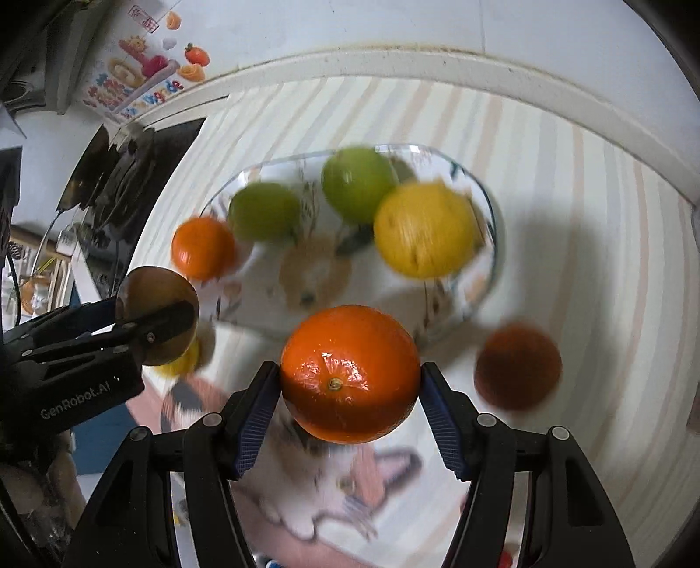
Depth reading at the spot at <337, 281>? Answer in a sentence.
From the viewpoint of this photo, the spot at <337, 281> is 204 millimetres away.
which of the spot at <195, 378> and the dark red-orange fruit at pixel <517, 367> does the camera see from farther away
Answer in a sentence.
Measured from the camera, the farther of the spot at <195, 378> and the dark red-orange fruit at pixel <517, 367> is the spot at <195, 378>.
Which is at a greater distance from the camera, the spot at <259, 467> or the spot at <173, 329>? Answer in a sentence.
Of the pair the spot at <259, 467> and the spot at <173, 329>, the one farther out is the spot at <259, 467>.
